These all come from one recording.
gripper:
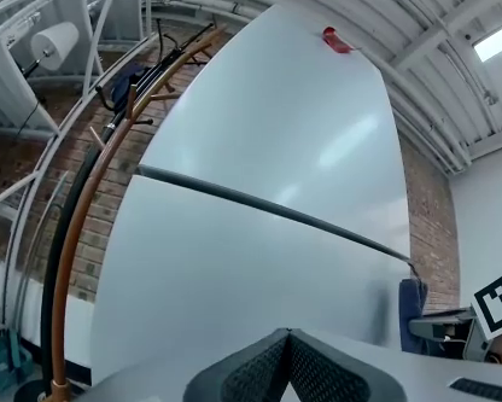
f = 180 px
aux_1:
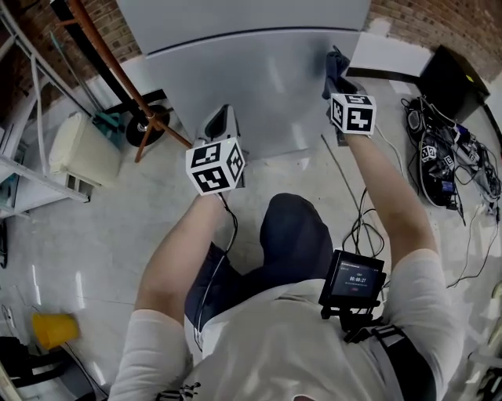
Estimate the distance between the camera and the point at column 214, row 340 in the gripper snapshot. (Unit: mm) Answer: 159mm.
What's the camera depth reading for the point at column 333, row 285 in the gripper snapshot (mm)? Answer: 216mm.
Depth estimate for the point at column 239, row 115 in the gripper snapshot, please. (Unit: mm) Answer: 276mm.
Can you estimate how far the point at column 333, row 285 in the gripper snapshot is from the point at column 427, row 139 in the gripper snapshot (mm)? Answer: 2741mm.
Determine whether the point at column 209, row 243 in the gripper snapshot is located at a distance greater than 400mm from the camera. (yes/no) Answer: No.
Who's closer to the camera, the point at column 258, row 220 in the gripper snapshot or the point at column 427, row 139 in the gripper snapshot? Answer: The point at column 258, row 220 in the gripper snapshot.
